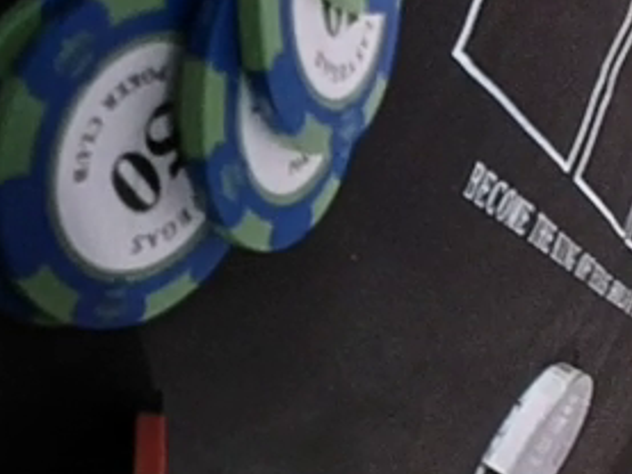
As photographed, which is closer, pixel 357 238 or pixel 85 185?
pixel 85 185

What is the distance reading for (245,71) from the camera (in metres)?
0.081

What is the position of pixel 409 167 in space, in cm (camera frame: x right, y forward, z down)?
(1.6, 13.1, -1.1)

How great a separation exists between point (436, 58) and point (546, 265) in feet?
0.298

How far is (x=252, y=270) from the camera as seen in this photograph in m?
0.111

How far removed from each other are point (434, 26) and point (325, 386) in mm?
65

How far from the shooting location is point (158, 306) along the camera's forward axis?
0.089 metres

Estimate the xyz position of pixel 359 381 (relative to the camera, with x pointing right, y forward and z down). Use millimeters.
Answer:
(9, 147, 27)

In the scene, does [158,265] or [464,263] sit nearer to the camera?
[158,265]

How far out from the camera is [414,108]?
4.94 inches

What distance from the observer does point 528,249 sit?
7.26 inches

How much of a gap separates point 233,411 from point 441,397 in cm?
7.3

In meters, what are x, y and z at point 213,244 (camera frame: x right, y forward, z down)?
(-0.012, 0.093, 0.001)

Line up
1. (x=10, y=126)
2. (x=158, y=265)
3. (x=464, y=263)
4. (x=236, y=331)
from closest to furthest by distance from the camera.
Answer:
(x=10, y=126), (x=158, y=265), (x=236, y=331), (x=464, y=263)

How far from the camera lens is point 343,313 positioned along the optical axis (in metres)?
0.133

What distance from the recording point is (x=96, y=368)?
0.314 feet

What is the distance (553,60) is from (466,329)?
0.201 ft

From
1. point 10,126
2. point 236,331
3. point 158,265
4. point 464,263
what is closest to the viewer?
point 10,126

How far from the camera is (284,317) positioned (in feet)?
0.397

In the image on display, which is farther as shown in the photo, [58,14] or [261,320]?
[261,320]

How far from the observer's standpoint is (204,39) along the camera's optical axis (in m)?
0.076

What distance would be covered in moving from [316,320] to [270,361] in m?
0.010

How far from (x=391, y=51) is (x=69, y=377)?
63 mm
